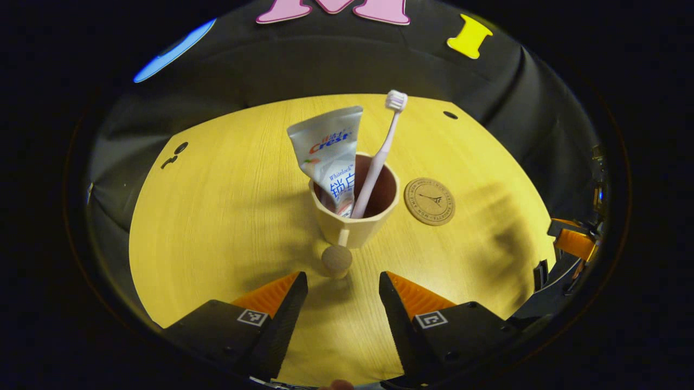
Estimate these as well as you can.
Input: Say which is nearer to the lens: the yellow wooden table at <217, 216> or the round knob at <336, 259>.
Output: round knob
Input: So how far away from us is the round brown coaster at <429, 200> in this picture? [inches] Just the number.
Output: 9.7
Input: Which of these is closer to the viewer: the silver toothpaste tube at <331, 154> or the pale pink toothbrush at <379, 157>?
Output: silver toothpaste tube
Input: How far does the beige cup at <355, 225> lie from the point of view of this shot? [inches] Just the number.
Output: 4.8
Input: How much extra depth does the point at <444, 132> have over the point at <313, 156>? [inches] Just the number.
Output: 10.4
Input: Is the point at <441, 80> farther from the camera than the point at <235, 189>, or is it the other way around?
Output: point at <441, 80>
